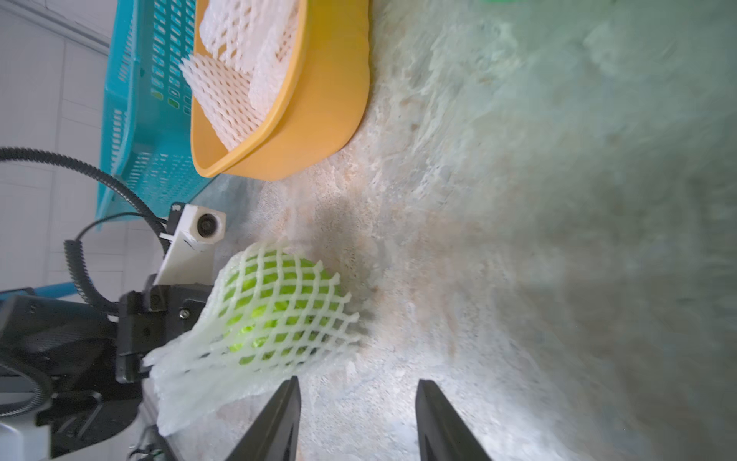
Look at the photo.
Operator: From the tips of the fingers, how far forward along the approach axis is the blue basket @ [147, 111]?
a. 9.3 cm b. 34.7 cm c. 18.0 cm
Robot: c. 18.0 cm
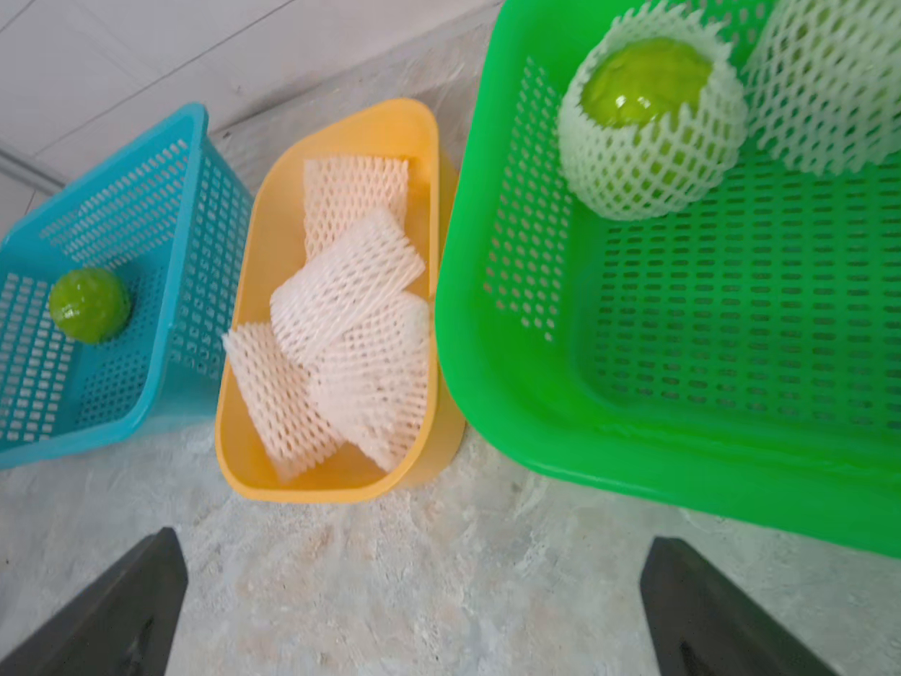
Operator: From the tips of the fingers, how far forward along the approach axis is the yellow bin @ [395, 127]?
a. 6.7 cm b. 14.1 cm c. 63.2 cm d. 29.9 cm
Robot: d. 29.9 cm
